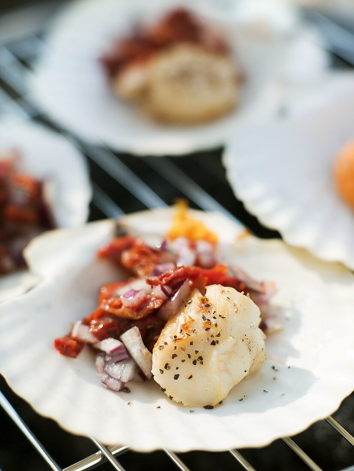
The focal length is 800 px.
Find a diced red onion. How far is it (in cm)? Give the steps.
Position in the image: (138, 350)
Endpoints: (128, 330), (151, 378)
Size in pixels = √((151 - 128)² + (378 - 330)²) = 53 px
Physical size ≈ 1.6 cm
Depth = focal length × physical size / size in pixels = 800 × 1.6 / 53 = 24.2 cm
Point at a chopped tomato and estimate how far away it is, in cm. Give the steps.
Position in the image: (198, 277)
Endpoints: (147, 278), (244, 284)
Size in pixels = √((244 - 147)² + (284 - 278)²) = 97 px
Physical size ≈ 2.9 cm
Depth = focal length × physical size / size in pixels = 800 × 2.9 / 97 = 23.9 cm
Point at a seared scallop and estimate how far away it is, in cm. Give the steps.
Position in the image: (208, 347)
Endpoints: (171, 398), (246, 296)
Size in pixels = √((246 - 171)² + (398 - 296)²) = 127 px
Physical size ≈ 3.6 cm
Depth = focal length × physical size / size in pixels = 800 × 3.6 / 127 = 22.7 cm
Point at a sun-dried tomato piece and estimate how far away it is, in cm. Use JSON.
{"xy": [68, 346], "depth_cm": 24.0}
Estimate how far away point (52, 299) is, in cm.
25.6
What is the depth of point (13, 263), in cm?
30.4
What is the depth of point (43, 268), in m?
0.270
